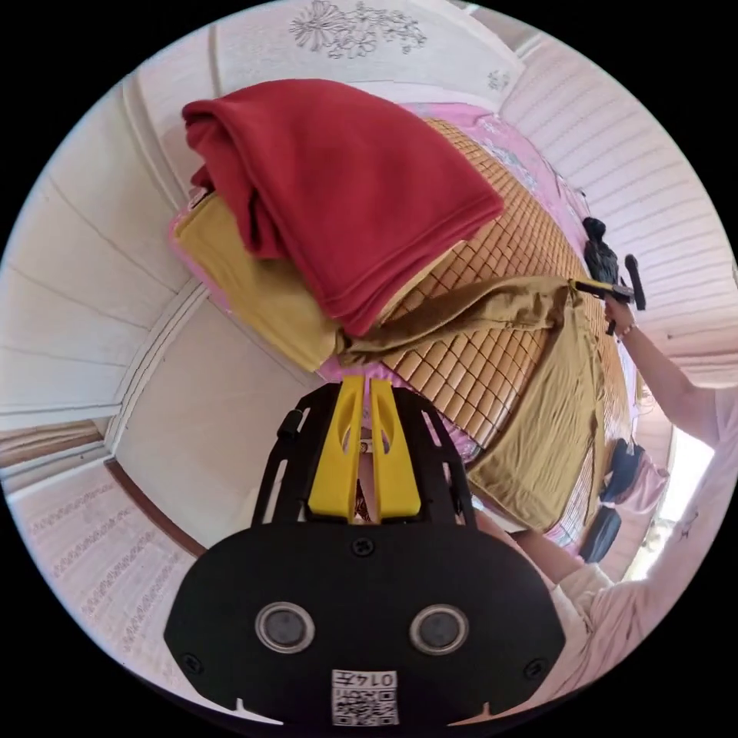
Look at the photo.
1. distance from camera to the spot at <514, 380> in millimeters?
It's 384 mm away.
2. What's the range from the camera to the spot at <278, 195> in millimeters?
Close to 117 mm.
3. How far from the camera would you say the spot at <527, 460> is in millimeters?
391 mm, roughly.
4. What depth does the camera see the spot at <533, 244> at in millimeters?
461 mm from the camera.
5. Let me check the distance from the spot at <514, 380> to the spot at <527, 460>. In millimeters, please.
191 mm
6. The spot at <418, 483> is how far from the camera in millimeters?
Maybe 68 mm.
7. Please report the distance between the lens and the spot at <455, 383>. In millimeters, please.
Roughly 346 mm.
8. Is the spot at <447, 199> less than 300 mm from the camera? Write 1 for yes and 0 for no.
1
